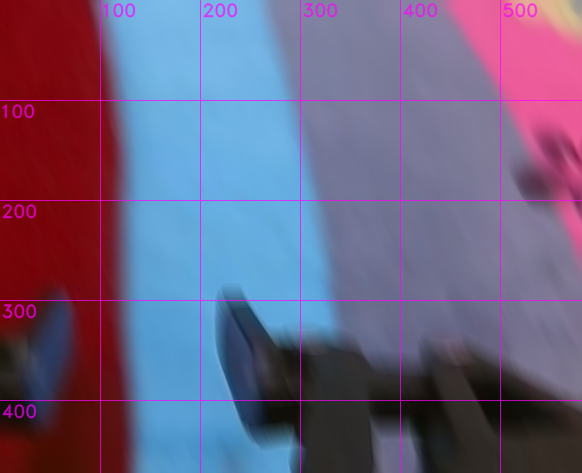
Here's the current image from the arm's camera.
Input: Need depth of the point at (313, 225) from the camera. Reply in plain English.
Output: 27.1 centimetres from the camera.
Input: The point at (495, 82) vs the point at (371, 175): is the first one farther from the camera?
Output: Yes
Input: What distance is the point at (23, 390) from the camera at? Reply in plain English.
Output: Its depth is about 8.6 centimetres.
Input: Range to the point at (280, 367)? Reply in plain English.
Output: Somewhere near 9.8 centimetres.
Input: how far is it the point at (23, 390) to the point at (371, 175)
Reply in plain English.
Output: Just about 22.8 centimetres.
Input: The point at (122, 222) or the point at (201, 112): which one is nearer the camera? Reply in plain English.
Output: Looks like the point at (122, 222).
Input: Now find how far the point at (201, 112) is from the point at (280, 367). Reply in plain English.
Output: 22.7 centimetres or so.
